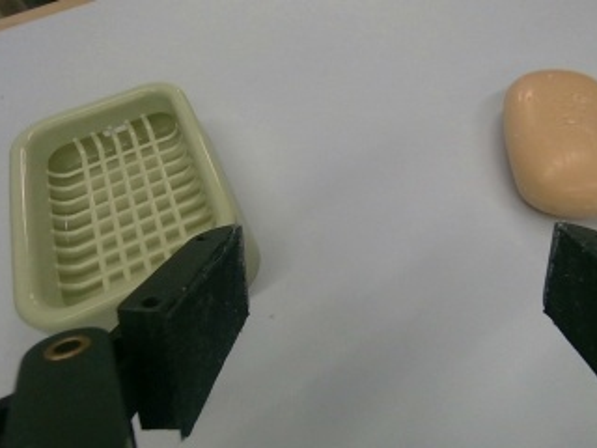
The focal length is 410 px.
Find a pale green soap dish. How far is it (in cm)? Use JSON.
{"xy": [120, 187], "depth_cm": 19.6}
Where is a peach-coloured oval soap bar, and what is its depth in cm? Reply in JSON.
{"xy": [569, 150], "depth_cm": 18.3}
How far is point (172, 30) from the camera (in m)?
0.296
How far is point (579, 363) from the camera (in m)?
0.154
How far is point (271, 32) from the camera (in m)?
0.287
